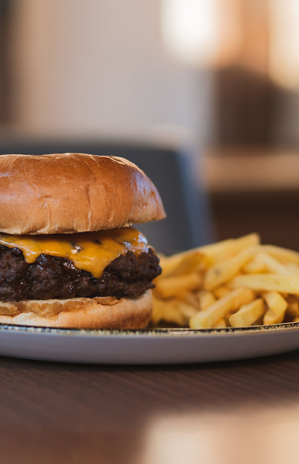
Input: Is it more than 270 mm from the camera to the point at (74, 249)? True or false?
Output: True.
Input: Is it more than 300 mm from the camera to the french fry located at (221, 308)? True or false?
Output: True.
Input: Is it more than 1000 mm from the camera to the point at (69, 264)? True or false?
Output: False.
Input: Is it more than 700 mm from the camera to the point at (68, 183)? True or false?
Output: False.
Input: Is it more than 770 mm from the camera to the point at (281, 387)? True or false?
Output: False.
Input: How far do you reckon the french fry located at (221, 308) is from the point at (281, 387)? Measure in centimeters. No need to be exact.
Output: 9 cm.
